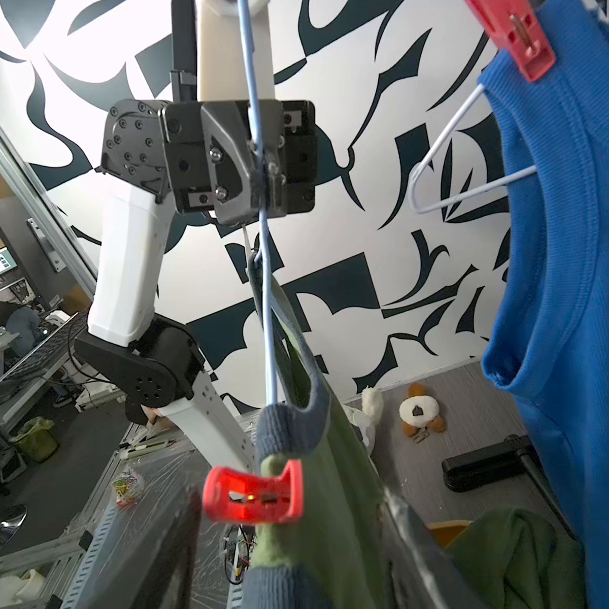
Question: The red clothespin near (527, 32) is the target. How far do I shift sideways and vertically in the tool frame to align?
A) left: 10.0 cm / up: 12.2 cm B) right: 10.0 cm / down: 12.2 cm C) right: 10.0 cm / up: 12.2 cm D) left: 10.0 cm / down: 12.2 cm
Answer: C

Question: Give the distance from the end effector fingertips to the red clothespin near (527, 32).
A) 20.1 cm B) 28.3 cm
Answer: A

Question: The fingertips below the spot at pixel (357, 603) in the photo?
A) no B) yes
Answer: A

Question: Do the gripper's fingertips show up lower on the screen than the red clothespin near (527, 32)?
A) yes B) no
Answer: A

